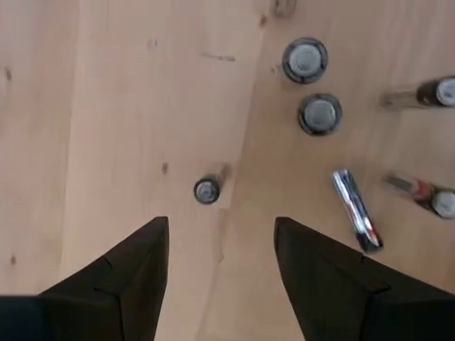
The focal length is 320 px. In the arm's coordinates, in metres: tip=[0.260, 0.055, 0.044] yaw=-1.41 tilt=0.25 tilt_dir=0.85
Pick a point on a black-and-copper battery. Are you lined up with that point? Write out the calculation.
Black-and-copper battery: pixel (440, 199)
Where the gripper would land: (235, 201)
Error right in the image ≈ 0.069 m
Error up in the image ≈ 0.013 m
Image right, in the arm's axes = (cos(yaw), sin(yaw)) = (cos(-1.41), sin(-1.41)) = (0.160, -0.987)
Image up, in the arm's axes = (-sin(yaw), cos(yaw)) = (0.987, 0.160)
Move = error right · image right + error up · image up = 0.069 · (0.160, -0.987) + 0.013 · (0.987, 0.160) = (0.024, -0.066) m
Goal = tip + move = (0.260, 0.055) + (0.024, -0.066) = (0.284, -0.011) m
Length of the move = √(0.024² + (-0.066)²) = 0.070 m
Lined up (within 0.02 m)? 0.070 ≥ 0.02, so no
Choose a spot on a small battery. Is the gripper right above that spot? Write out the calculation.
Small battery: pixel (305, 56)
Where the gripper would land: (235, 201)
Error right in the image ≈ 0.024 m
Error up in the image ≈ 0.058 m
Image right, in the arm's axes = (cos(yaw), sin(yaw)) = (cos(-1.41), sin(-1.41)) = (0.160, -0.987)
Image up, in the arm's axes = (-sin(yaw), cos(yaw)) = (0.987, 0.160)
Move = error right · image right + error up · image up = 0.024 · (0.160, -0.987) + 0.058 · (0.987, 0.160) = (0.061, -0.014) m
Goal = tip + move = (0.260, 0.055) + (0.061, -0.014) = (0.321, 0.041) m
Length of the move = √(0.061² + (-0.014)²) = 0.063 m
Lined up (within 0.02 m)? 0.063 ≥ 0.02, so no
